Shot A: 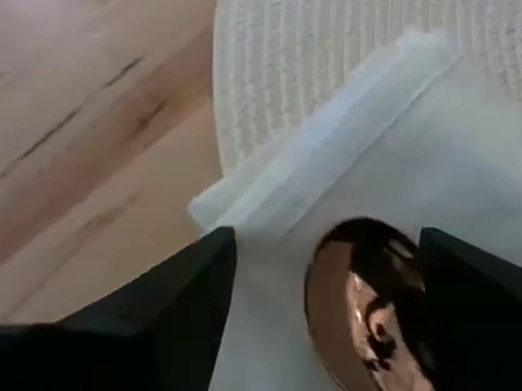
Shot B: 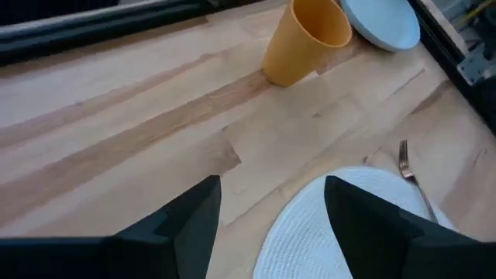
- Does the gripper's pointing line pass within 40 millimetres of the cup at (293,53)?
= No.
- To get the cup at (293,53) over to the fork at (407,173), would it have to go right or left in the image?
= right
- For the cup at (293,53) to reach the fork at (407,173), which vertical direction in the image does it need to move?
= down
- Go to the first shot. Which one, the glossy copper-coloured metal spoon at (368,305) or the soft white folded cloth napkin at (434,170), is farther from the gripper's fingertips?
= soft white folded cloth napkin
